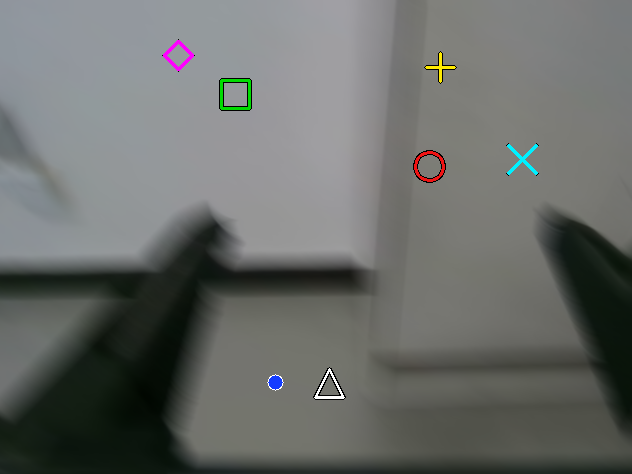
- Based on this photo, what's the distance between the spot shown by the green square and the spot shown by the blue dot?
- 44.0 centimeters
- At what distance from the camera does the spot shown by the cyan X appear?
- 38.5 centimeters
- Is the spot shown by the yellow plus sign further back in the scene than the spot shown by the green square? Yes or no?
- no
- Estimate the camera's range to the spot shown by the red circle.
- 38.6 centimeters
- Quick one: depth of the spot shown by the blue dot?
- 69.1 centimeters
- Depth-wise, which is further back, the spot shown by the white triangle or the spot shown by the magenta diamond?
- the spot shown by the white triangle
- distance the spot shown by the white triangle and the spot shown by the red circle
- 43.1 centimeters
